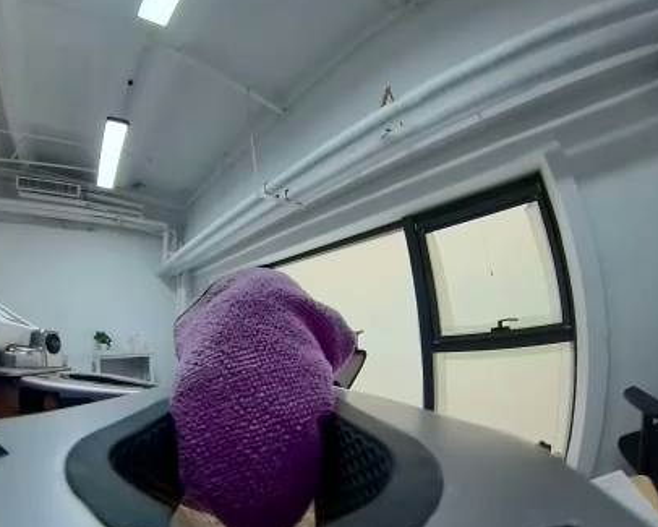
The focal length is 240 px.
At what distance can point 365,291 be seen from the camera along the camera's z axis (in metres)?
2.09

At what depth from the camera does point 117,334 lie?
259.4cm

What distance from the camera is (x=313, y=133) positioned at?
1.95 meters

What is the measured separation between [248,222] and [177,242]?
7.315 ft

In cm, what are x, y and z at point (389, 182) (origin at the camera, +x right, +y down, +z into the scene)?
(42.1, -53.7, 165.8)

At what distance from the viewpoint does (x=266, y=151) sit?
2.33m

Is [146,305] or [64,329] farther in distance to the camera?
[146,305]

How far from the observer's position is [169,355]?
3.15 meters

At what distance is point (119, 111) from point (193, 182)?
151.7 centimetres

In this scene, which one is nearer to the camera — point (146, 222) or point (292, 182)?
point (292, 182)

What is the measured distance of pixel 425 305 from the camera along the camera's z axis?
171.3 centimetres

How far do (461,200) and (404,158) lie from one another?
1.574 feet

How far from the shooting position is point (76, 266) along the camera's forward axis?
7.527 feet

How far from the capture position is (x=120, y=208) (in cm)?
266.5

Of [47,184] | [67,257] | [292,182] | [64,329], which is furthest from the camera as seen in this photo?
[67,257]

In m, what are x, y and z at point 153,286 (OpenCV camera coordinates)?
(-2.737, 0.367, 3.182)

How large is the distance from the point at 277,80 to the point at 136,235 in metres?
3.15

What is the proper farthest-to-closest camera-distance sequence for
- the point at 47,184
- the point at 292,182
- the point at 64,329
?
the point at 64,329 > the point at 47,184 > the point at 292,182

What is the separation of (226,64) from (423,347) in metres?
2.80

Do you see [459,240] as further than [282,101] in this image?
No

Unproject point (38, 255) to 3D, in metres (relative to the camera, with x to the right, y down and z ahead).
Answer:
(-3.924, -0.136, 1.846)

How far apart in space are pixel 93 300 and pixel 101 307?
15.7 centimetres

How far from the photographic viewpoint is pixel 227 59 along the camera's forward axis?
5.504 feet
